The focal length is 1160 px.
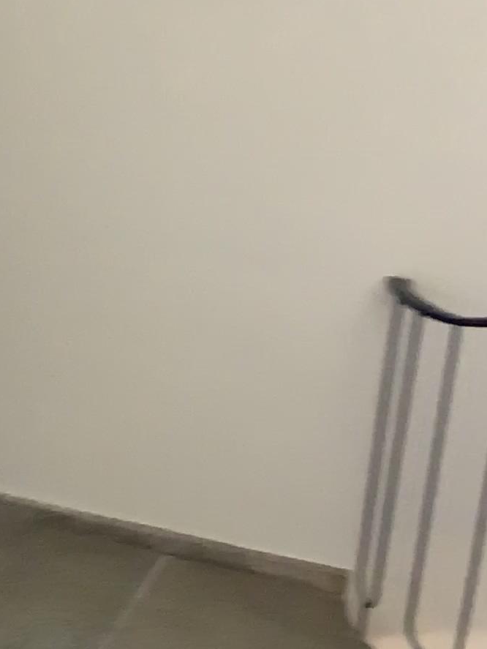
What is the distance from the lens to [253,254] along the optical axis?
9.95 ft

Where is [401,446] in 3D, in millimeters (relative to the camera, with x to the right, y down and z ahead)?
(408, 317, 3057)

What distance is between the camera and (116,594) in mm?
3067

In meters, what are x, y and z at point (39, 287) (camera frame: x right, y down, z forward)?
(-0.56, -0.10, 3.20)

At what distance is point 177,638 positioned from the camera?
2.90m

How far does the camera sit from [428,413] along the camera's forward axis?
303 centimetres

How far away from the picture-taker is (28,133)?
3.08m

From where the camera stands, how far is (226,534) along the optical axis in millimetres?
3264

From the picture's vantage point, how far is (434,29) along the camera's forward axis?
2783 millimetres

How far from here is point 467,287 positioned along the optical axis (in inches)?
115

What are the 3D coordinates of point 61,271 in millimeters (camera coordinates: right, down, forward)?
(-498, -147, 3170)

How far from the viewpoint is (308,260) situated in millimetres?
3004

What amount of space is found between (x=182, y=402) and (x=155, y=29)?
992mm
